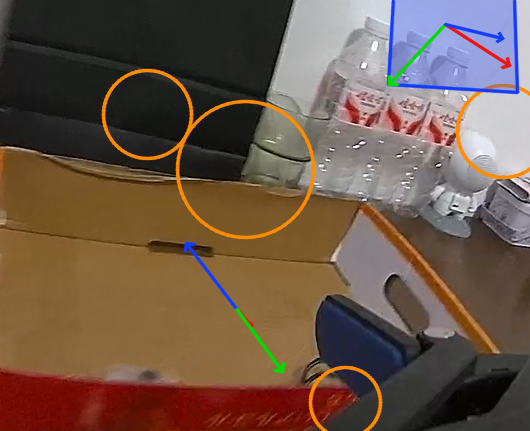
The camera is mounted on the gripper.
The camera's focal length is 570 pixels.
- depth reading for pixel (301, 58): 65 cm
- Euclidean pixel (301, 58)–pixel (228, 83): 17 cm
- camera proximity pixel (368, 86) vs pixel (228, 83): pixel (228, 83)
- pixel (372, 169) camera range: 69 cm
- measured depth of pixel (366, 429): 7 cm
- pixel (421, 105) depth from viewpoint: 66 cm
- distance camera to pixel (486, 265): 69 cm
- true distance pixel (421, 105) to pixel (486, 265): 22 cm
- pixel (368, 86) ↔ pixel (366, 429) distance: 59 cm
